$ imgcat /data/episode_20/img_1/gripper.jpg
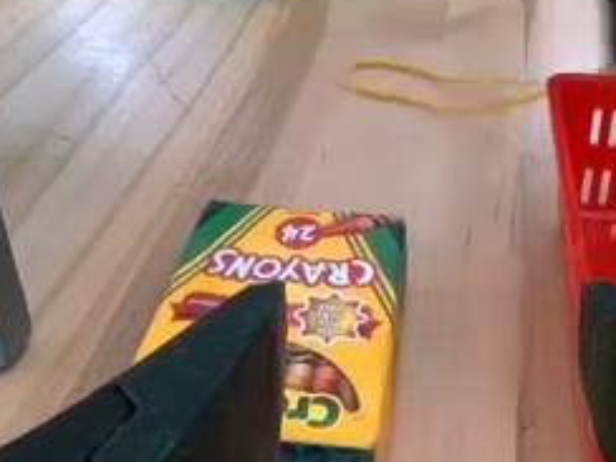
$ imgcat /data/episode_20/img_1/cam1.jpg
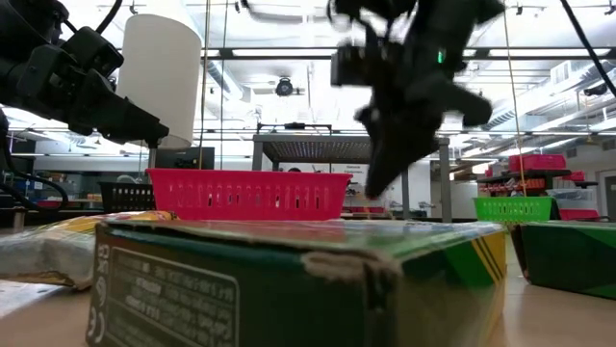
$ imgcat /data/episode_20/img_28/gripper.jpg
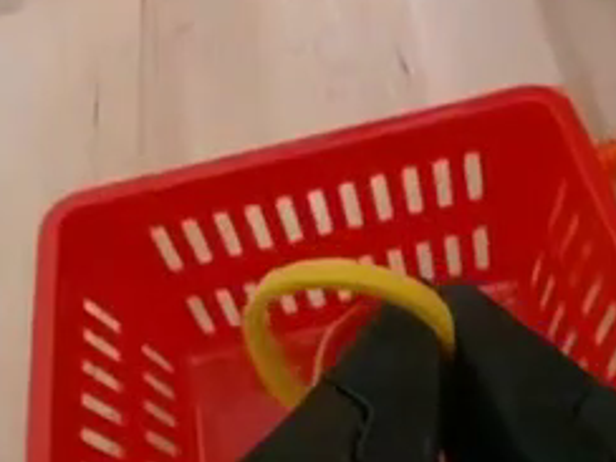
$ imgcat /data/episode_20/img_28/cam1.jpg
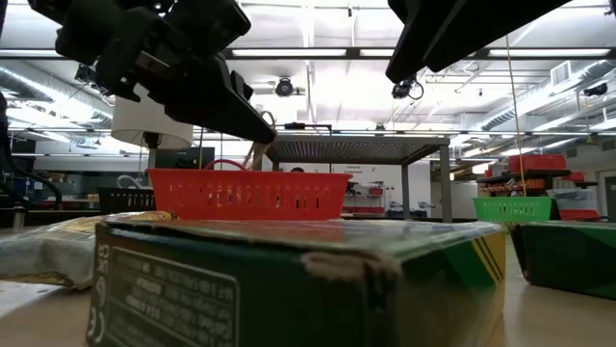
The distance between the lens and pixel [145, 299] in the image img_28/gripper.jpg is 19 cm.
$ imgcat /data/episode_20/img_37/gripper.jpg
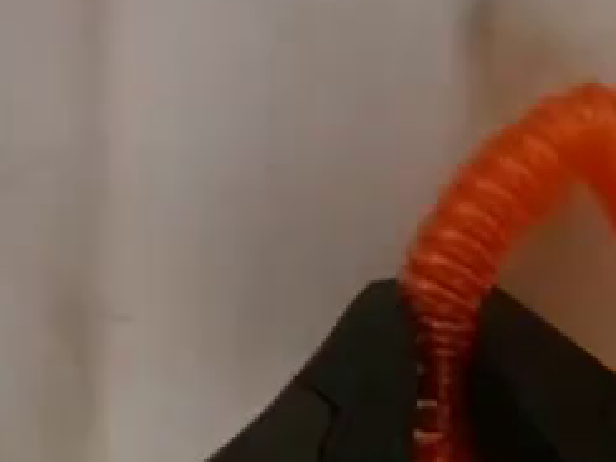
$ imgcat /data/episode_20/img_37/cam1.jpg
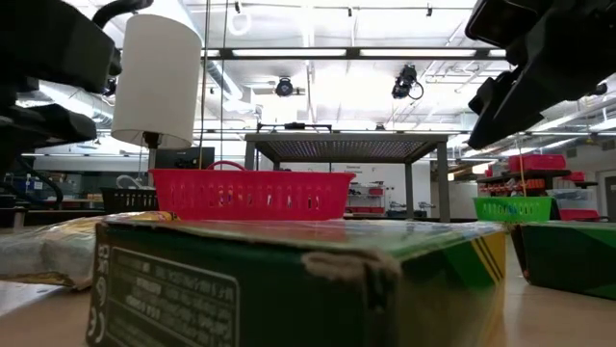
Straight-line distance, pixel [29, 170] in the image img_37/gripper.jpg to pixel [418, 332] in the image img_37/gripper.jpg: 5 cm.
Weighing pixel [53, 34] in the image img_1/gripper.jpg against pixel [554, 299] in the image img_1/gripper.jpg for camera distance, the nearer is pixel [554, 299] in the image img_1/gripper.jpg.
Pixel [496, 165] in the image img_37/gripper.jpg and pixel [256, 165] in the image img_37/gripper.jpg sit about 3 cm from each other.
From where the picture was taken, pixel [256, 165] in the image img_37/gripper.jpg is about 10 cm away.
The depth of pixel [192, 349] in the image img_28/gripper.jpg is 21 cm.
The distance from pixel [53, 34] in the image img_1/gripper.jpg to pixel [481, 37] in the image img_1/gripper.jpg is 25 cm.
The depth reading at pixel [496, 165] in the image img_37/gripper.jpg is 9 cm.
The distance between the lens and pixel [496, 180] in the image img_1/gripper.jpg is 35 cm.
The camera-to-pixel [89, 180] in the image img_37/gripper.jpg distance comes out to 11 cm.
